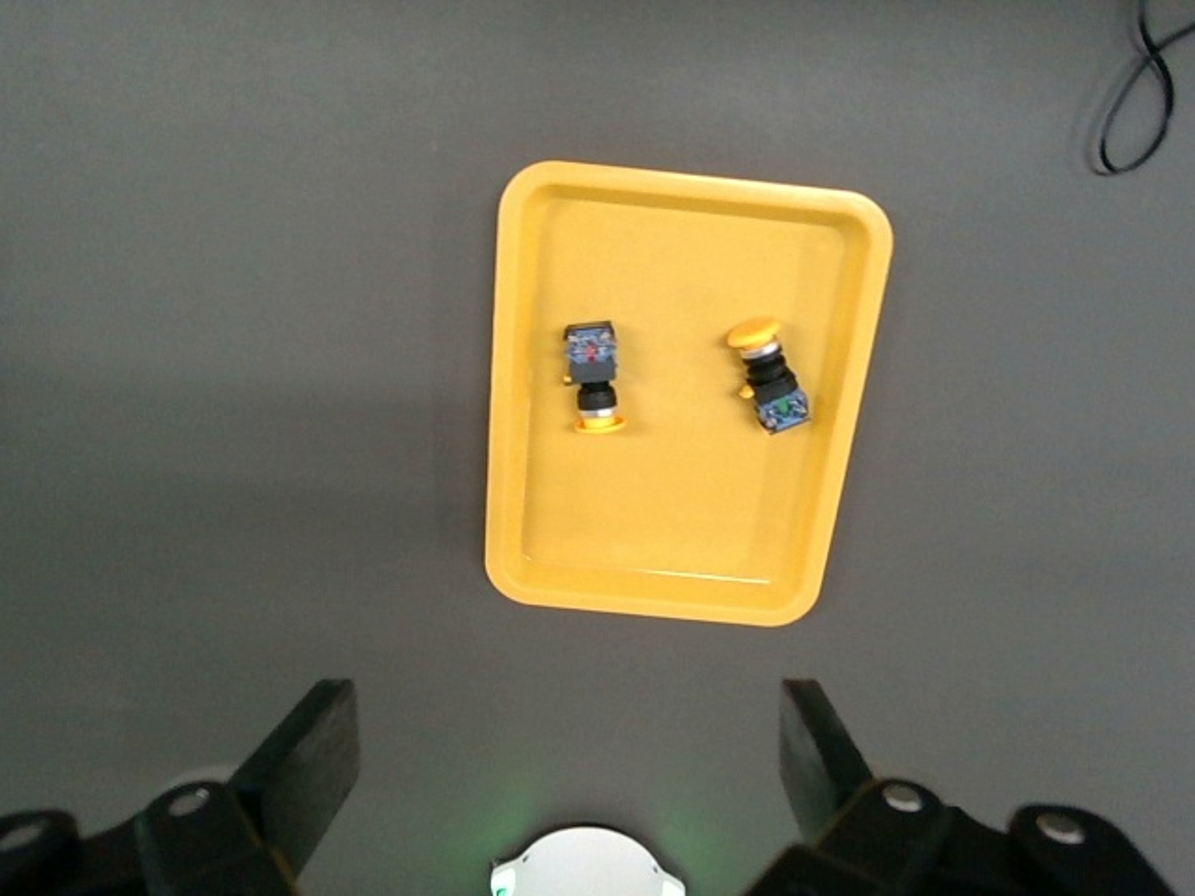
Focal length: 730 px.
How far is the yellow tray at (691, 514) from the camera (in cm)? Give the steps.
Real size ~ 33.0 cm
Edge pixels: (656, 614), (700, 178)
Size in pixels = sqrt((700 - 656)**2 + (614 - 178)**2) = 438 px
Depth = focal length * real size / size in pixels = 730 * 33.0 / 438 = 55.0 cm
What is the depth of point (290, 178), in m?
0.51
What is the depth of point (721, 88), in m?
0.48
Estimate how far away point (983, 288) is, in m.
0.52
